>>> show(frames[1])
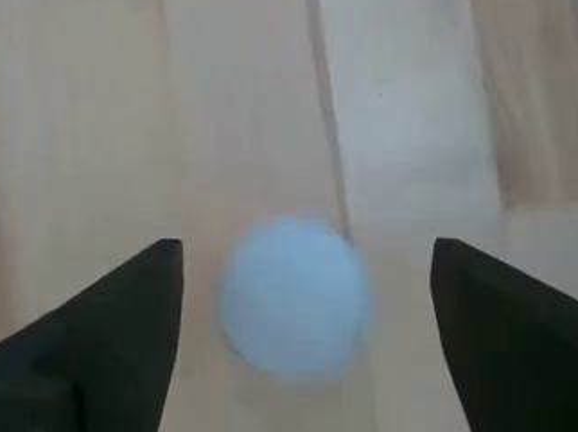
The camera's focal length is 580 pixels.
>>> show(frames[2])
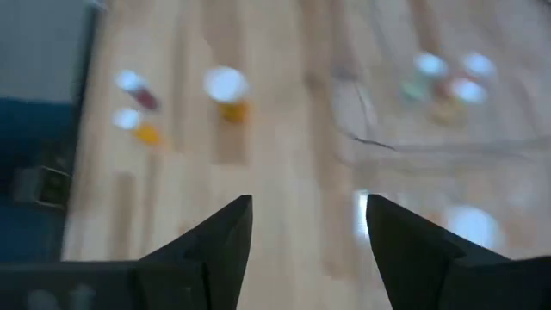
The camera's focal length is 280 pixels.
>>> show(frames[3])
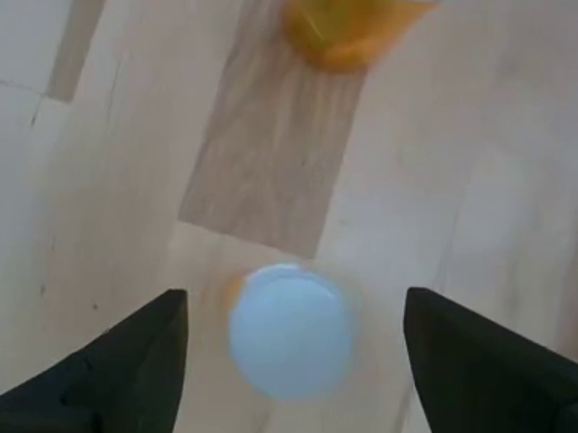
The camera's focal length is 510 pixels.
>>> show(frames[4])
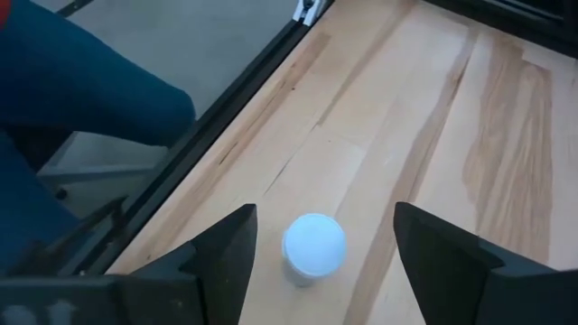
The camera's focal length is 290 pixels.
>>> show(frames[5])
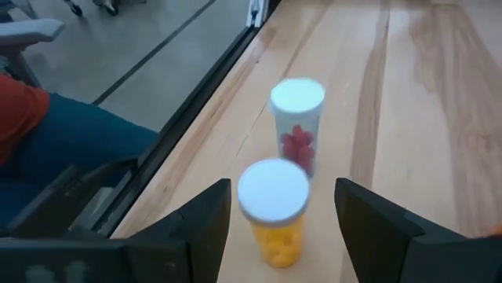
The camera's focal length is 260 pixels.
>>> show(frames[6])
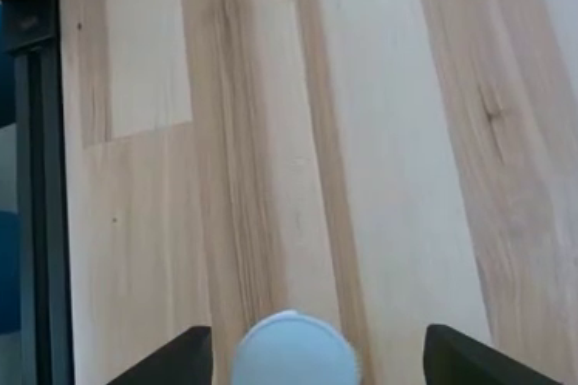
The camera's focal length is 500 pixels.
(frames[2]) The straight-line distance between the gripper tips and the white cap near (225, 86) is twenty-five centimetres.
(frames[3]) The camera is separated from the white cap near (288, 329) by nine centimetres.
